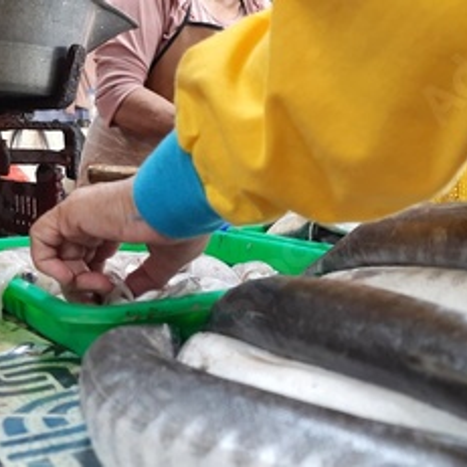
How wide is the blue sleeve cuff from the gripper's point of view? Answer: Approx. 7.7 centimetres.
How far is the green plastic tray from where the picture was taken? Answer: Approx. 99.0 centimetres.
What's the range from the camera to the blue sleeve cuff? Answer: Approx. 86.4 centimetres.
